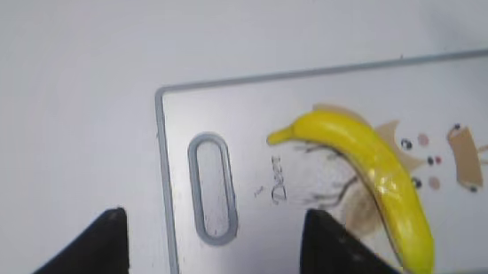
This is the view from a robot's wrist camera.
> Which way is the cutting board @ <178, 255> from the fingertips, left or right, and how far? Answer in cm. Return JSON. Count right as positive.
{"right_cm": -3.0}
> left shift needed to align gripper with the banana @ <368, 176>? Return JSON.
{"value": false}
> I need the approach-axis distance from the fingertips to the banana @ <368, 176>. Answer in cm. Return JSON.
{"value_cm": 25.4}
> How far forward along the gripper's pointing direction does the cutting board @ <178, 255> sit relative to the gripper's fingertips? Answer in cm. Return JSON.
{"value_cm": 24.8}
